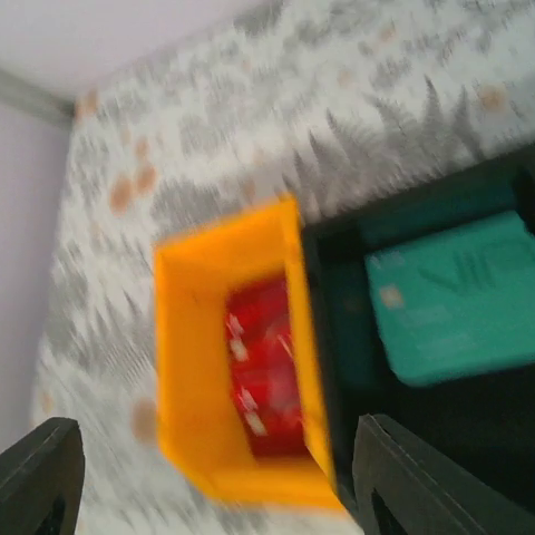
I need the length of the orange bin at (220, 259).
17.7 cm.
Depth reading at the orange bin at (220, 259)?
33.4 cm.
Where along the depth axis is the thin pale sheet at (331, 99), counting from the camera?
35.8 cm.
